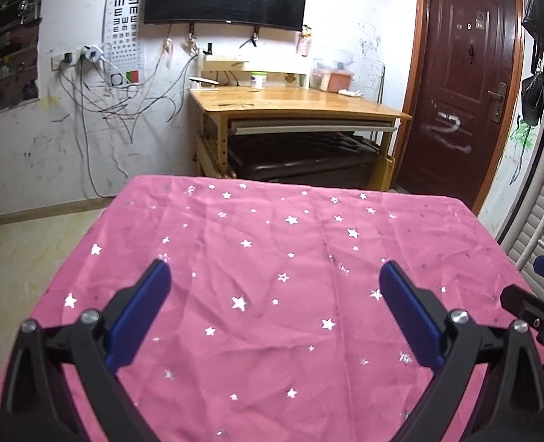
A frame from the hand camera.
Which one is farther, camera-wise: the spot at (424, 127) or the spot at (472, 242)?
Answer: the spot at (424, 127)
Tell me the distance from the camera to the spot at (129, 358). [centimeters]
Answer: 6.7 cm
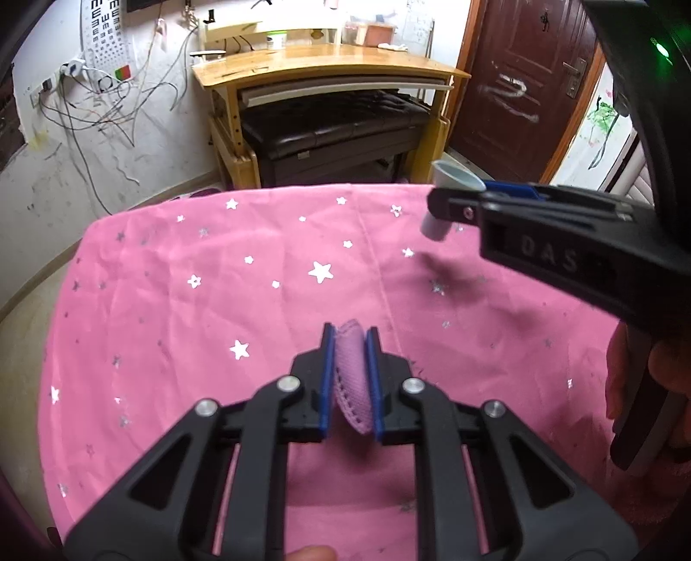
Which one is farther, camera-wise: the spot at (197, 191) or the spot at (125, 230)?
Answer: the spot at (197, 191)
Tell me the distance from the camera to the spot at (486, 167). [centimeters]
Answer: 159.2 cm
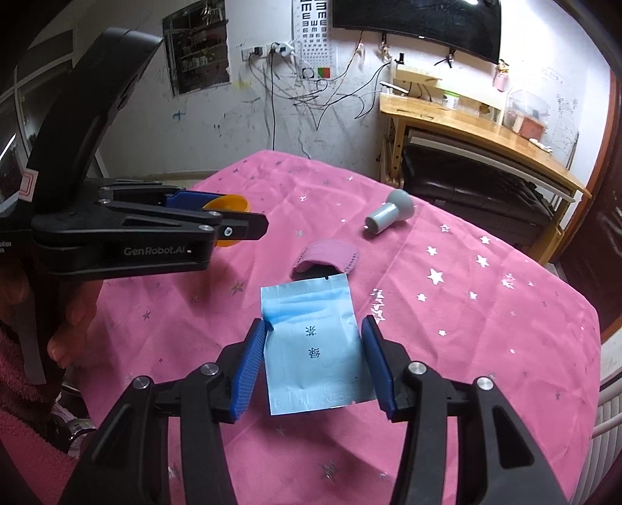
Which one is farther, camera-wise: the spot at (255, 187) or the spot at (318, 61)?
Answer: the spot at (318, 61)
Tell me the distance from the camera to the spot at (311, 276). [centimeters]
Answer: 18.7 cm
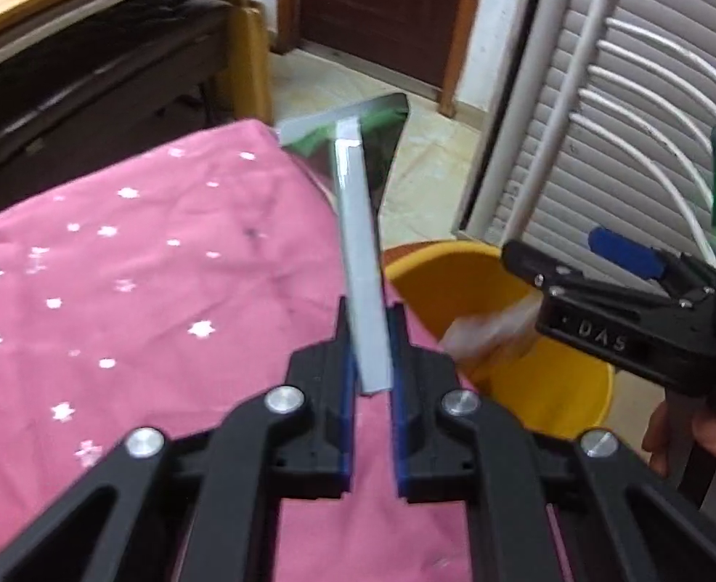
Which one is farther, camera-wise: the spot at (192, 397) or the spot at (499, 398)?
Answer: the spot at (499, 398)
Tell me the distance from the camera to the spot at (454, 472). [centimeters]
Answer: 7.2 cm
